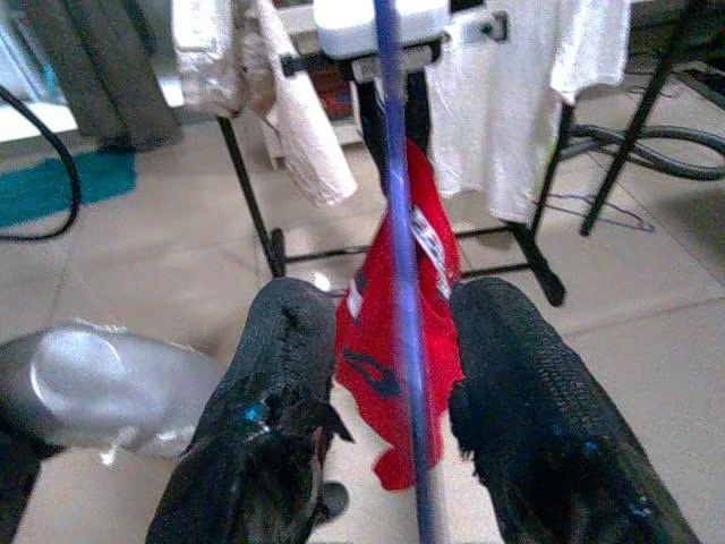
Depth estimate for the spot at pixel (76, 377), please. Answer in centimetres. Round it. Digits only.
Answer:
31
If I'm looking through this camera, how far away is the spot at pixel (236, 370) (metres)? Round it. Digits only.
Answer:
0.07
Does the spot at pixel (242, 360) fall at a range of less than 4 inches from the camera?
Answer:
Yes.
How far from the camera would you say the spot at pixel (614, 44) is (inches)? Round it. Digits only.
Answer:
28
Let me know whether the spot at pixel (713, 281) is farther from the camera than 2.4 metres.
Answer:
No.
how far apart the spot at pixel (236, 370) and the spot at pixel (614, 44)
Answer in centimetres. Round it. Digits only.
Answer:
83
